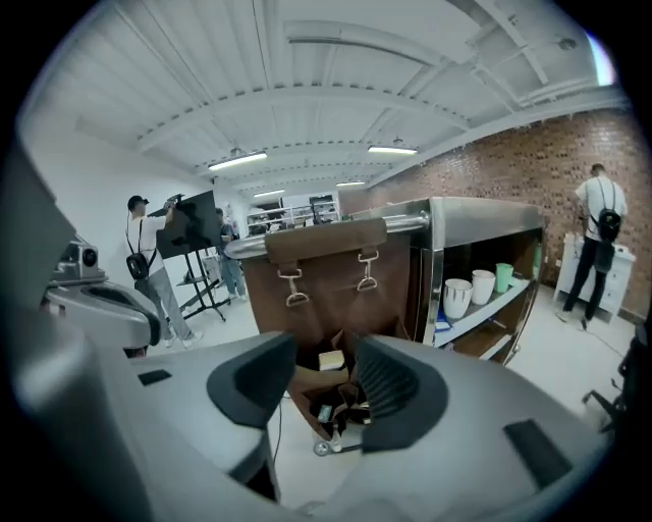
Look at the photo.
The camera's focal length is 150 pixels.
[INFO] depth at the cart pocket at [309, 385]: 258 mm
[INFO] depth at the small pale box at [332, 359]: 184 mm
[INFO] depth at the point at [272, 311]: 226 mm
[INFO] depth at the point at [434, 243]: 203 mm
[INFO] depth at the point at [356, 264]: 206 mm
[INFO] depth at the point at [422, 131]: 2332 mm
